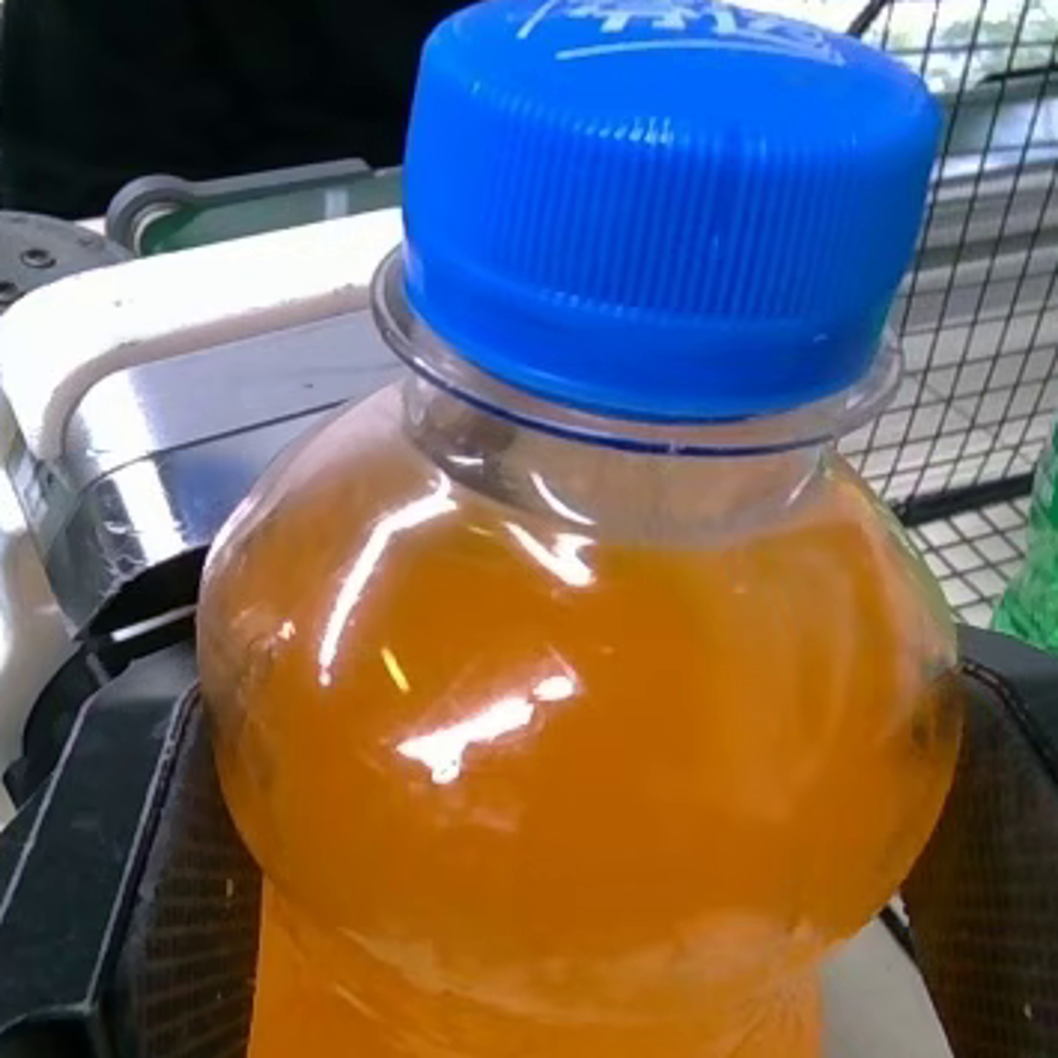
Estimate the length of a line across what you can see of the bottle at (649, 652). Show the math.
True size ≈ 5.1 cm
Edge pixels: (201, 652), (955, 652)
Size in pixels = 955 − 201 = 754 px
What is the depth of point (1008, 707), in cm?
7.7
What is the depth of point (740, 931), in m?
0.074
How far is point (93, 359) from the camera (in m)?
0.120
